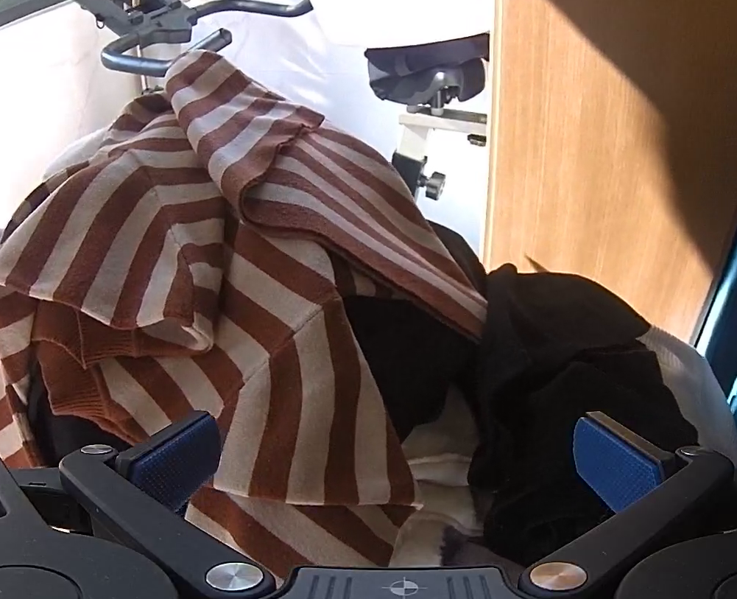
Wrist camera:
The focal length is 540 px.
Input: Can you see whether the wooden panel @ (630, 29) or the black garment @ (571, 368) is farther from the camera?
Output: The wooden panel.
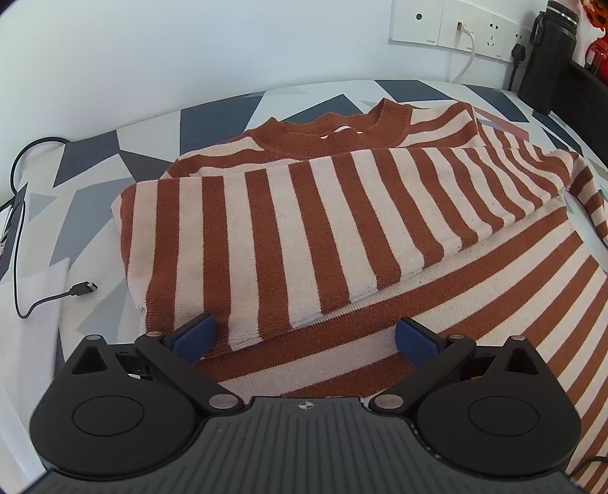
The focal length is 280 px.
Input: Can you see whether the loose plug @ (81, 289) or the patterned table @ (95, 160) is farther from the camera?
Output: The patterned table.
